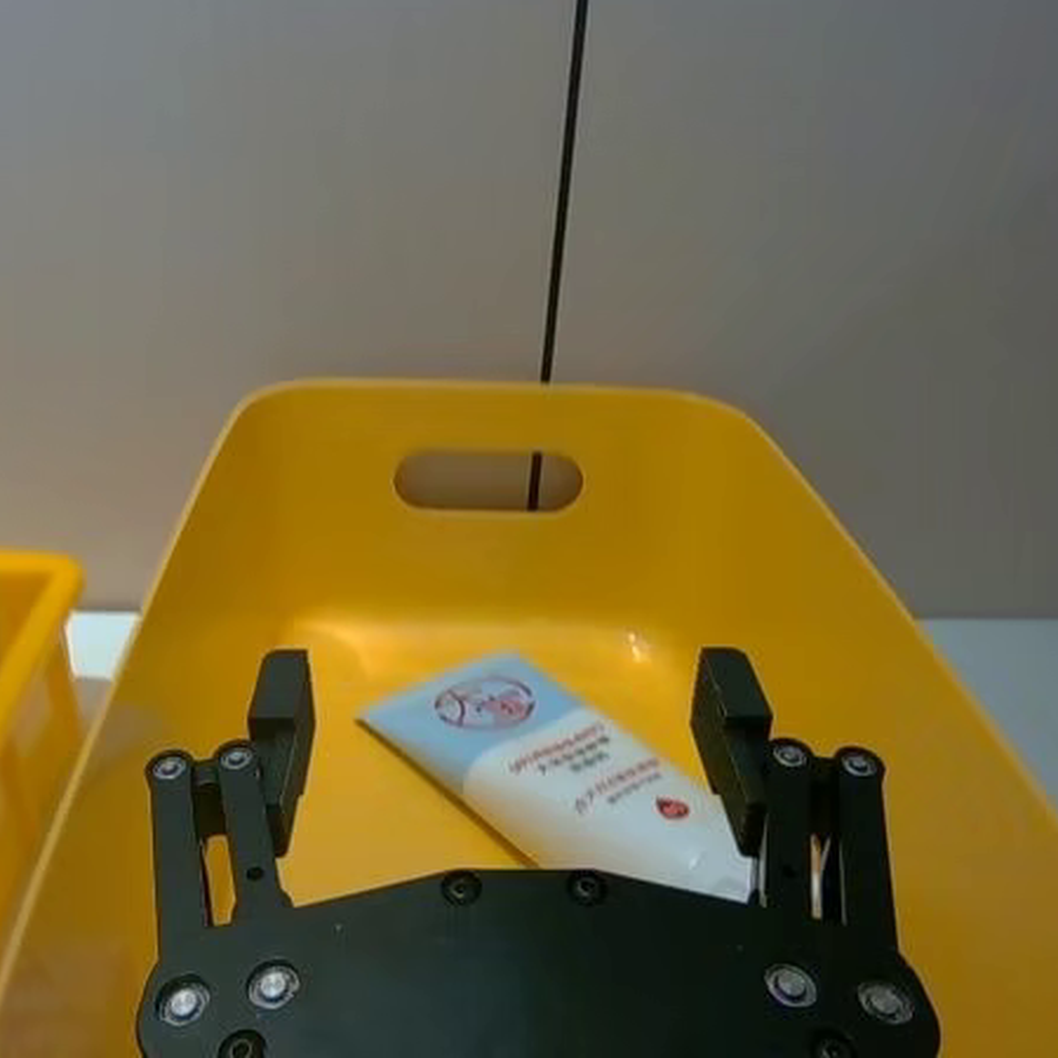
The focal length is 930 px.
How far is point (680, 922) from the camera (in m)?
0.115
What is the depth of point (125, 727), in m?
0.213
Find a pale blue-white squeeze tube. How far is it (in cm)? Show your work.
Location: (567, 786)
Edge pixels: (522, 849), (614, 724)
Size in the image = √((614 − 522)² + (849 − 724)²) = 155 px
Real size ≈ 5.5 cm
Distance from the camera = focal length × real size / size in the image = 930 × 5.5 / 155 = 33.0 cm
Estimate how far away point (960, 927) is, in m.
0.214
